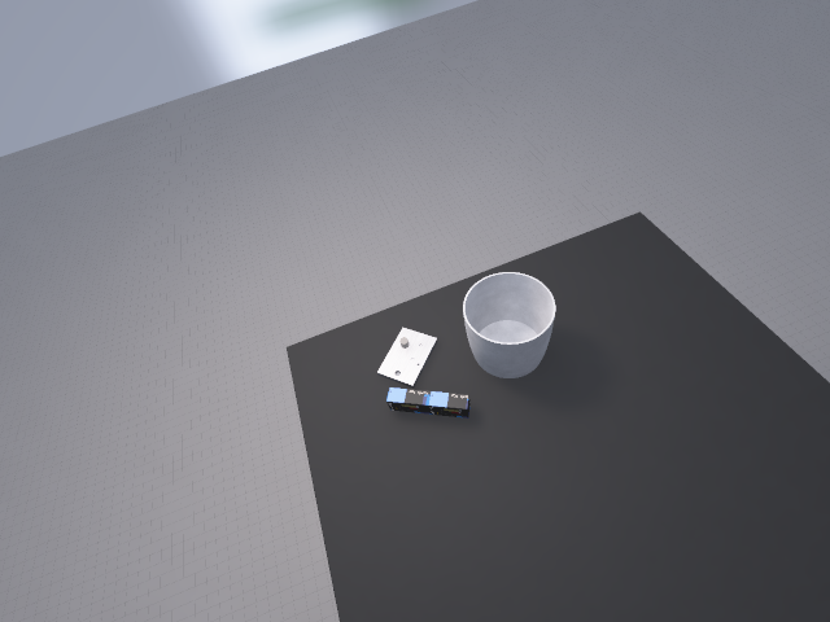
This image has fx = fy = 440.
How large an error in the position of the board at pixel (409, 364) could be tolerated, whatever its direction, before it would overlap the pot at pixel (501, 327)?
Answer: around 84 mm
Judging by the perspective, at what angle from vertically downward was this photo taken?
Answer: around 38°
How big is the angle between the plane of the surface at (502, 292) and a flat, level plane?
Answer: around 88°
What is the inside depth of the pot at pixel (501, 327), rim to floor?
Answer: around 162 mm
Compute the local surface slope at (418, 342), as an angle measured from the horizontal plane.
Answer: around 0°
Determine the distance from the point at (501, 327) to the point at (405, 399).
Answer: around 305 mm
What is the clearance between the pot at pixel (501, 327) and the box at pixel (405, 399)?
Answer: around 79 mm
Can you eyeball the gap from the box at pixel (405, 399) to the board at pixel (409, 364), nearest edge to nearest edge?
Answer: around 25 mm
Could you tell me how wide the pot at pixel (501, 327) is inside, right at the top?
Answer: around 180 mm
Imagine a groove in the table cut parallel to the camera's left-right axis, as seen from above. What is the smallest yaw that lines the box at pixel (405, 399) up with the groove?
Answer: around 10°
